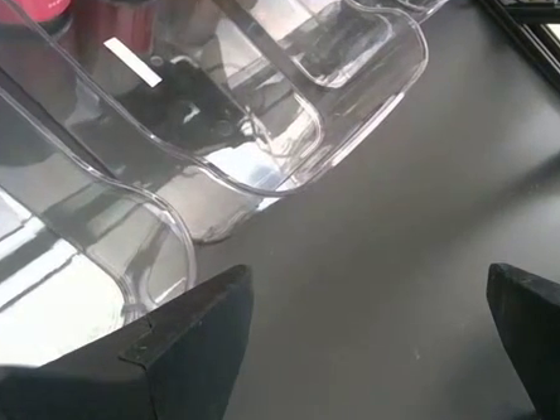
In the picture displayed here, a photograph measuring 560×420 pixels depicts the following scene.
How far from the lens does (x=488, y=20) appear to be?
1.665 feet

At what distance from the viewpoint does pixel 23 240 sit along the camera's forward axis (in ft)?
0.733

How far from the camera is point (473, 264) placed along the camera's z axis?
0.347 m

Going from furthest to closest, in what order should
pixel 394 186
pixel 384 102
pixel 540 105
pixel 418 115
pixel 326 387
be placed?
pixel 540 105, pixel 418 115, pixel 394 186, pixel 326 387, pixel 384 102

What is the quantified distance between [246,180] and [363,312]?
12.4cm

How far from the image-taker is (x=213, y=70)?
30.3cm

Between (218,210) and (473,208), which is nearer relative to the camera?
(218,210)

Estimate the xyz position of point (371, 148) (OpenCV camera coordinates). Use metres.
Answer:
(0.078, -0.053, 0.342)

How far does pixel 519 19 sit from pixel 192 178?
0.528 meters

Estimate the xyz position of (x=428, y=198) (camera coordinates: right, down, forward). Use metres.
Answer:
(0.132, -0.010, 0.349)

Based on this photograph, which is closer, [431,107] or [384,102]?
[384,102]

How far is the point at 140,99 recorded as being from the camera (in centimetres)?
27.4

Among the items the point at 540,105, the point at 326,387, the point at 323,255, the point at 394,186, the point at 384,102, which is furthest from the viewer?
the point at 540,105

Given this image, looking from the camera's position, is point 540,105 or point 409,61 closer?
point 409,61

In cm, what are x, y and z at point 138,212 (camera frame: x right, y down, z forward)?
(-8.1, 0.2, 25.0)

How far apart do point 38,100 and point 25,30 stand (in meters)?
0.046

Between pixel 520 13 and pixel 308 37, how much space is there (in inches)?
14.72

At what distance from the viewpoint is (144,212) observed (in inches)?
9.90

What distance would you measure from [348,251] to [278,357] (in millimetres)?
91

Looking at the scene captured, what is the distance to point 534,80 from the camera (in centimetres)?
50.8

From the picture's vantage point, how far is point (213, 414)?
90 millimetres

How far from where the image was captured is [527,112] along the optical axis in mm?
471

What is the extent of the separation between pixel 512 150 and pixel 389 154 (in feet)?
0.614
